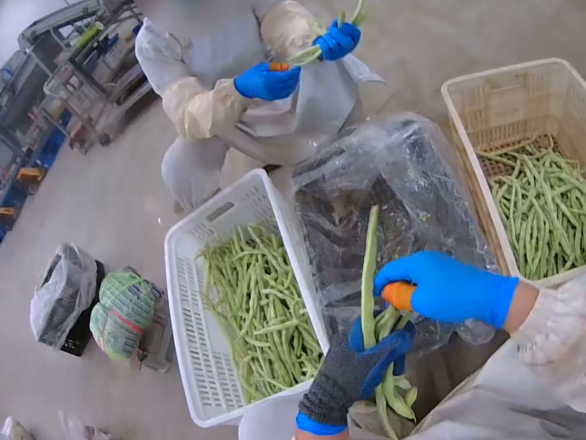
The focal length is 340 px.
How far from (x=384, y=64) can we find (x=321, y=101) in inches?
32.17

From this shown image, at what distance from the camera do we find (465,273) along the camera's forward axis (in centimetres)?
27.8

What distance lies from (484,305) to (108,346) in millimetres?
1322

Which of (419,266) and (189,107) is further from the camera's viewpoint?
(189,107)

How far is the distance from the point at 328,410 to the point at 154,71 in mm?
863

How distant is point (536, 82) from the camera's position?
0.75 meters

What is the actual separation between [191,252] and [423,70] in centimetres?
131.5

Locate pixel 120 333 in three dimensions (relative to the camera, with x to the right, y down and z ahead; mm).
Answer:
(-664, 401, 1085)

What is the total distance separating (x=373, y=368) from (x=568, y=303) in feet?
0.65

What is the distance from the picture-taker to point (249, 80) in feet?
2.25

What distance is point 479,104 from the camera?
33.86 inches

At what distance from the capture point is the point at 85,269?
5.194 ft

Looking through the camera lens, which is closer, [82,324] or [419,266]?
[419,266]

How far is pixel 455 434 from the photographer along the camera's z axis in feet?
0.97

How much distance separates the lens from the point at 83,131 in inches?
134.66

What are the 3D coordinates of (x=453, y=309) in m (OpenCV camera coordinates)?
(0.143, 0.083, 0.272)

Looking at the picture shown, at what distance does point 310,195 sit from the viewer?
2.853 feet

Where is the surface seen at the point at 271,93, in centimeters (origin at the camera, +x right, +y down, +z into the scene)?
(-5.5, -26.2, 67.5)

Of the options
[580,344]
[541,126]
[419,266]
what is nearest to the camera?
[580,344]

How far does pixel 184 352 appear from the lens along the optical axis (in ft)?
2.69

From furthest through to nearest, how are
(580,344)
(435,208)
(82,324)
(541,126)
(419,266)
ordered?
(82,324) → (541,126) → (435,208) → (419,266) → (580,344)

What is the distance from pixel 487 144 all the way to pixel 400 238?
1.576 feet
